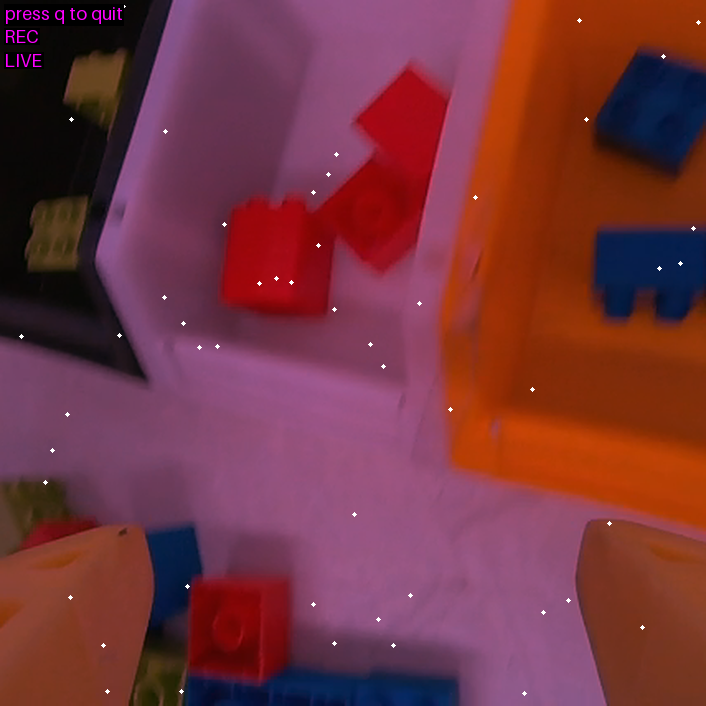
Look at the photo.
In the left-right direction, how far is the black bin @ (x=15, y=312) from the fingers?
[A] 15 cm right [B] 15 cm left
B
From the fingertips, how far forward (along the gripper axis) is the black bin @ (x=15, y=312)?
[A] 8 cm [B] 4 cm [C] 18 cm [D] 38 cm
C
